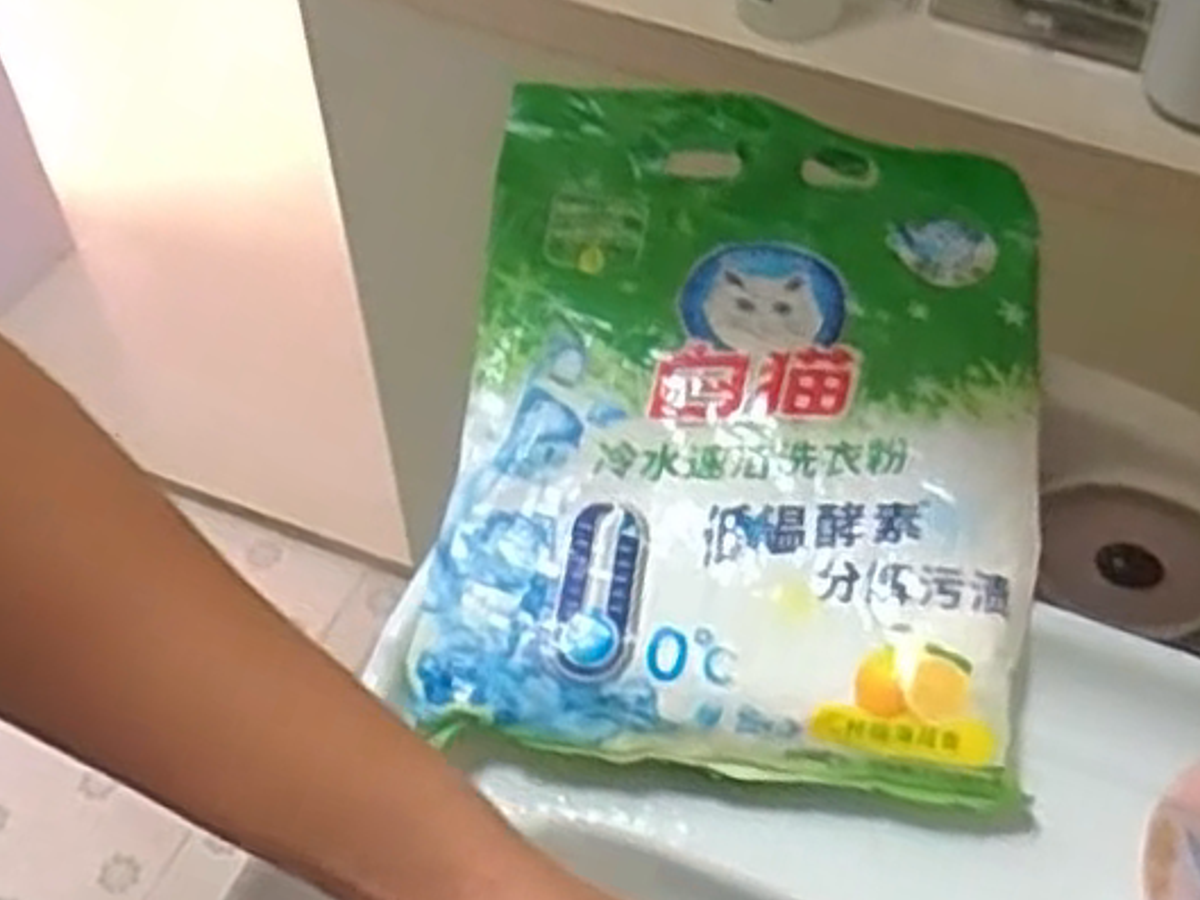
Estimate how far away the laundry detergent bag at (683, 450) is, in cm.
66.5
